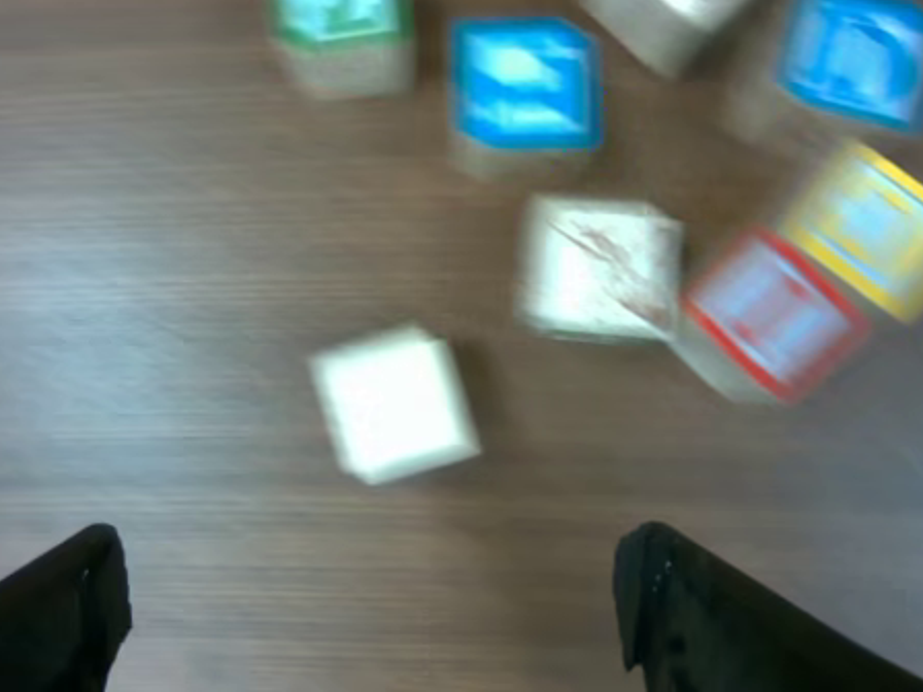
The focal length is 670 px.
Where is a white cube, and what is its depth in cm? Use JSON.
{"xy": [388, 379], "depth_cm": 16.8}
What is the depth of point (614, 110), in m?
0.198
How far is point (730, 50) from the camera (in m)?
0.196
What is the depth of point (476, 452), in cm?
19.4
